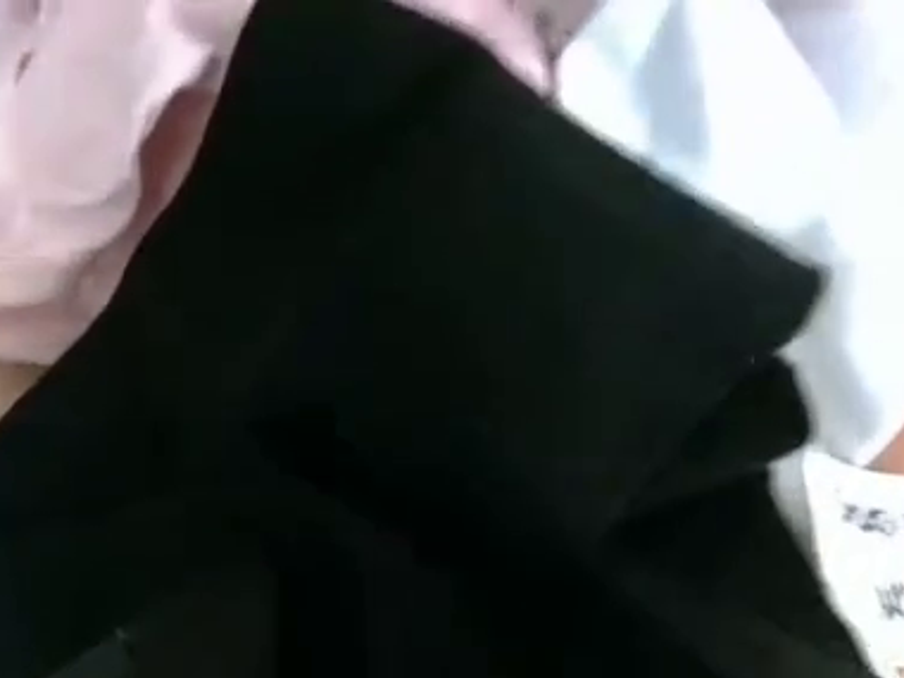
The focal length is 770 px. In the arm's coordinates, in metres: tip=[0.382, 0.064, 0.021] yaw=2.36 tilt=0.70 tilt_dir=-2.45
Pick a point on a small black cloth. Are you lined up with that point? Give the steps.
Small black cloth: pixel (405, 310)
Going straight down, the gripper lands at: (424, 562)
Offset right in the image ~ -0.006 m
Offset up in the image ~ 0.027 m
Image right, in the arm's axes = (cos(yaw), sin(yaw)) = (cos(2.36), sin(2.36)) = (-0.710, 0.704)
Image up, in the arm's axes = (-sin(yaw), cos(yaw)) = (-0.704, -0.710)
Move = offset right * image right + offset up * image up = -0.006 * (-0.710, 0.704) + 0.027 * (-0.704, -0.710) = (-0.015, -0.023) m
New position = tip + move = (0.382, 0.064) + (-0.015, -0.023) = (0.367, 0.041) m
Length of the move = sqrt((-0.015)**2 + (-0.023)**2) = 0.027 m
Lined up (within 0.02 m)? 0.027 >= 0.02, so no
